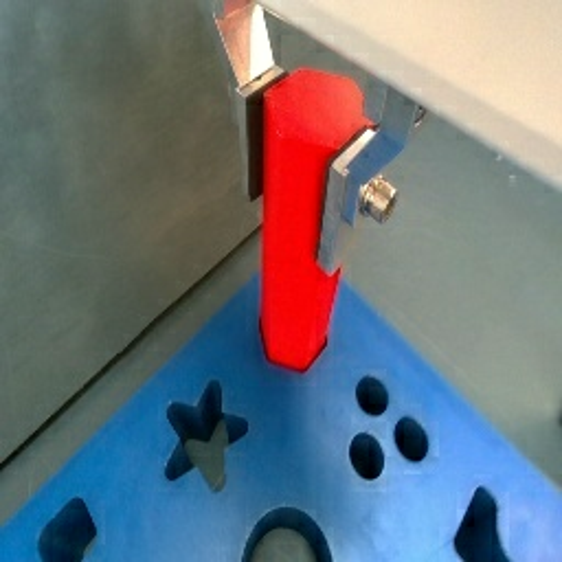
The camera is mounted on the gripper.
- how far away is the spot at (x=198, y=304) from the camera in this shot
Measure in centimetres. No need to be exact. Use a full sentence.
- The z-distance from the camera to the spot at (x=198, y=304) is 29 centimetres.
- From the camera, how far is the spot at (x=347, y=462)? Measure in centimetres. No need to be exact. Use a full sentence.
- The spot at (x=347, y=462) is at a depth of 18 centimetres.
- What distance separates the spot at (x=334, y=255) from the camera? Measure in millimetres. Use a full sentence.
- From the lens, the spot at (x=334, y=255) is about 132 millimetres away.
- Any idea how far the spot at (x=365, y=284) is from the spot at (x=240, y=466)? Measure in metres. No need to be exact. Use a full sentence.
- A string stretched from the spot at (x=365, y=284) to the spot at (x=240, y=466) would measure 0.17 metres.
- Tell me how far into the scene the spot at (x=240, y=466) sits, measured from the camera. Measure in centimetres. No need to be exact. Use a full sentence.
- The spot at (x=240, y=466) sits 18 centimetres from the camera.
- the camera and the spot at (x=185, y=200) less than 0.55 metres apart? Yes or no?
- Yes
